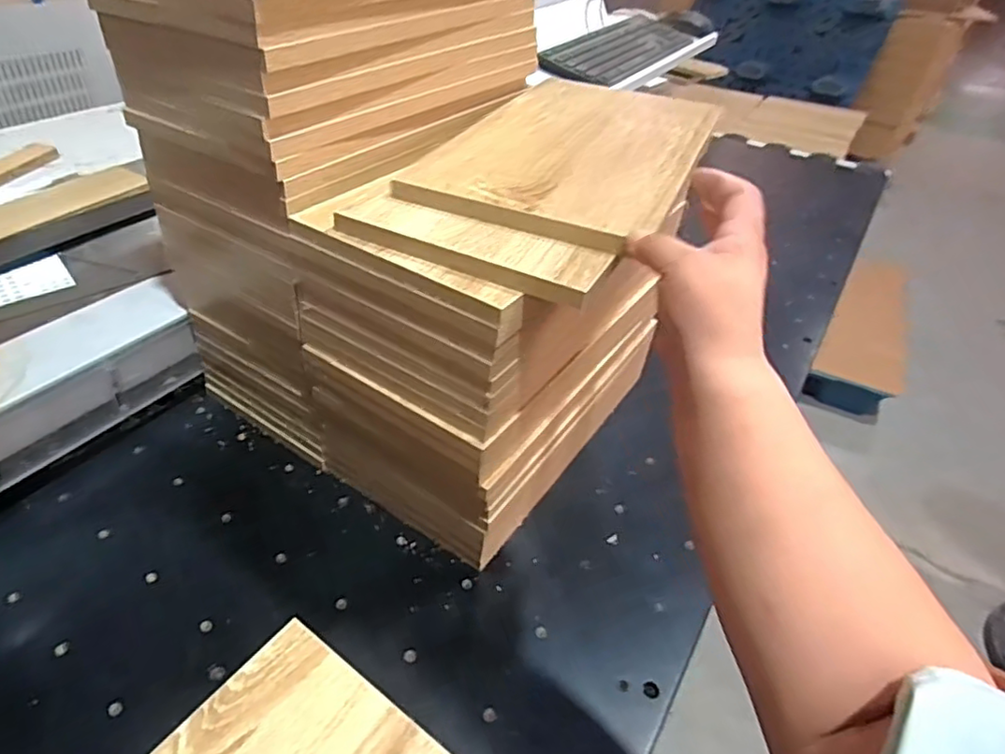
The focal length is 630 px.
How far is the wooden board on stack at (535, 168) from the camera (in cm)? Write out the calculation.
Edges: (416, 162), (664, 224)
Real size ≈ 22.7 cm
Size in the image = √((664 − 416)² + (224 − 162)²) = 256 px
Distance from the camera = focal length × real size / size in the image = 630 × 22.7 / 256 = 55.9 cm
